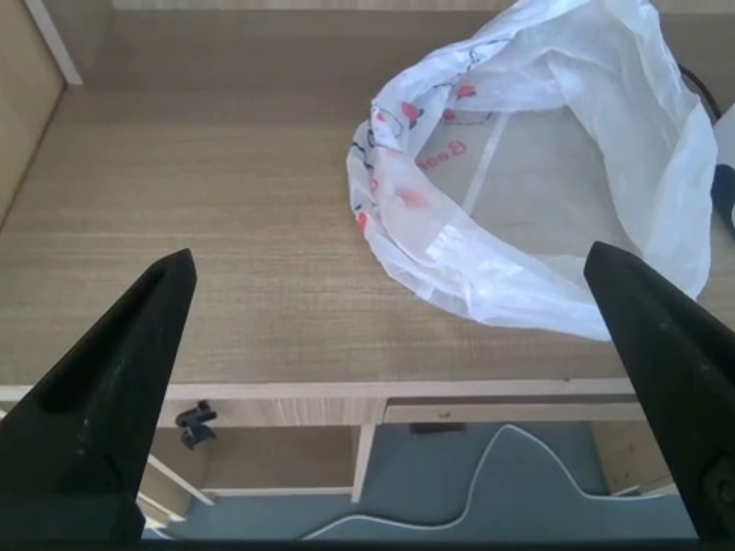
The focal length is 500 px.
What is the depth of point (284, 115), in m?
0.475
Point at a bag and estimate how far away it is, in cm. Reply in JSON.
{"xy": [542, 169], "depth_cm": 45.0}
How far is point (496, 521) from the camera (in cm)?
93.5
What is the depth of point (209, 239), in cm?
39.6
